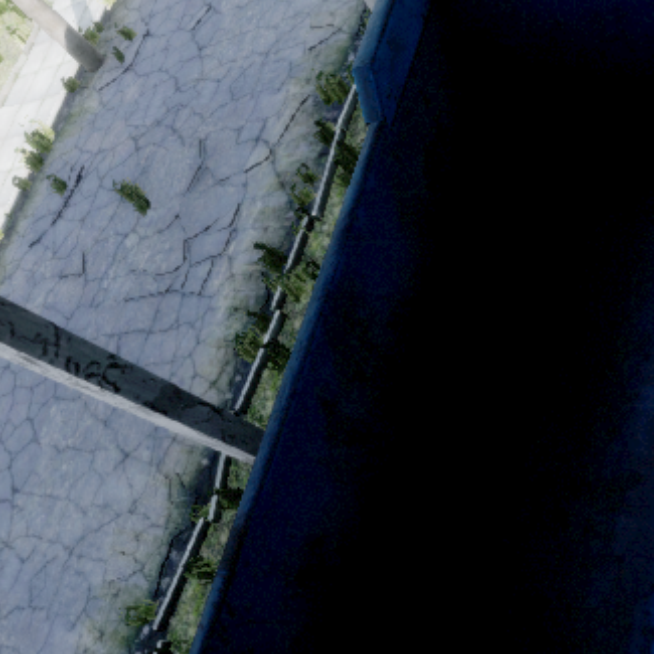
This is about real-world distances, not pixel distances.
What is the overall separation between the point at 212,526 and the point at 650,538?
607 cm

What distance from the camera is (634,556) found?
3462 mm

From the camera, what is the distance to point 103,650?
8371 mm

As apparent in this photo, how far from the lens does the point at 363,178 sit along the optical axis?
4.86 metres

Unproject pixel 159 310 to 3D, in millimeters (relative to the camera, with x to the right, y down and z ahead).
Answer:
(-2576, -133, 11104)

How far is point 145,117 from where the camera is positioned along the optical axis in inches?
564

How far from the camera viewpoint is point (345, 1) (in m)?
12.0

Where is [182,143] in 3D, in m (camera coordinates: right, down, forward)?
(-2.47, -3.14, 13.05)

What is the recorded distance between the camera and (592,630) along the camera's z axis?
3.50 metres

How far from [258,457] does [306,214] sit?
20.4 ft

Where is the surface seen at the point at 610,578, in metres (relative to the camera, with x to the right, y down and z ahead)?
(1.75, 1.55, 3.56)

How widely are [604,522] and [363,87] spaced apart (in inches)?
136

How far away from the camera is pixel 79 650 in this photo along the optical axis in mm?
8623

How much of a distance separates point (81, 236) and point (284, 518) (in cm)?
1080

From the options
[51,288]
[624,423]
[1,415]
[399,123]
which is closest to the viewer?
[624,423]

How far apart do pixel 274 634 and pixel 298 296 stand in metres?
5.70

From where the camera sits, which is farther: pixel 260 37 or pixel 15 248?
pixel 15 248

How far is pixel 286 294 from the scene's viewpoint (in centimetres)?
945

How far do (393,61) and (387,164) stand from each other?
70cm

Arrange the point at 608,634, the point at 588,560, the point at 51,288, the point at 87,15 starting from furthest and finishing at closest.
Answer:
the point at 87,15
the point at 51,288
the point at 588,560
the point at 608,634

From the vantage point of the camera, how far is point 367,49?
4.97 m

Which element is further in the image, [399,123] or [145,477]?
[145,477]

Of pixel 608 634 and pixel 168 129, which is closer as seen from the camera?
pixel 608 634
